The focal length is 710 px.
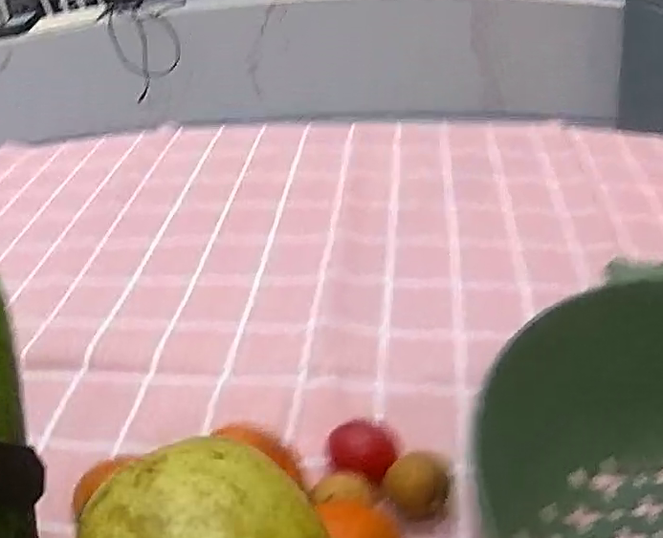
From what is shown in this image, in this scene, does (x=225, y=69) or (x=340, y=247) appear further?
(x=225, y=69)

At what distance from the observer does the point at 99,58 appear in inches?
67.85

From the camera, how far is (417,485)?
264 millimetres

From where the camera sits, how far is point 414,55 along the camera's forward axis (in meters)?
1.693

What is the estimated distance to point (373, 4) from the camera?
163.0 cm

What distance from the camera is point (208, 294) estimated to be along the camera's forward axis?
41.4 cm

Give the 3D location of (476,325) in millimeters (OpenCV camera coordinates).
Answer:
(78, 28, 376)

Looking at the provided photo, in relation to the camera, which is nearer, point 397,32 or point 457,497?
point 457,497

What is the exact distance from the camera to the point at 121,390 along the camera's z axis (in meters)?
0.346

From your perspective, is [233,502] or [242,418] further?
[242,418]

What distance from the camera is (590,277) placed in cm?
41.1

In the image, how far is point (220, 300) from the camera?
0.408 m

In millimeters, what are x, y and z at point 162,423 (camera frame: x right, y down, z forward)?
(-79, 72, 324)

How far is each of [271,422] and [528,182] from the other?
29.7 cm

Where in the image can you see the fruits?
[373,484]

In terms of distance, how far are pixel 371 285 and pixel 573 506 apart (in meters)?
0.184

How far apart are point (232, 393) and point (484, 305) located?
0.486 feet

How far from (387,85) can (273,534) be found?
171.1cm
